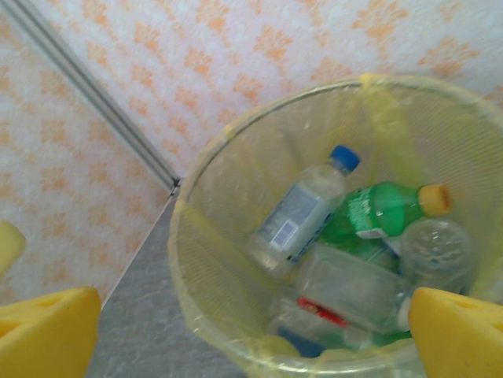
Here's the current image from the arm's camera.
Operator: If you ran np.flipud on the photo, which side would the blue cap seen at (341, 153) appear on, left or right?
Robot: right
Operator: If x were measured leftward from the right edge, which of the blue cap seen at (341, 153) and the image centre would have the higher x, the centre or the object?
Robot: the centre
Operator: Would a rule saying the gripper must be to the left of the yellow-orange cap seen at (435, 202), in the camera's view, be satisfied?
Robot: yes
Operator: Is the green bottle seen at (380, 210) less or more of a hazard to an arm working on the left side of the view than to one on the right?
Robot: less
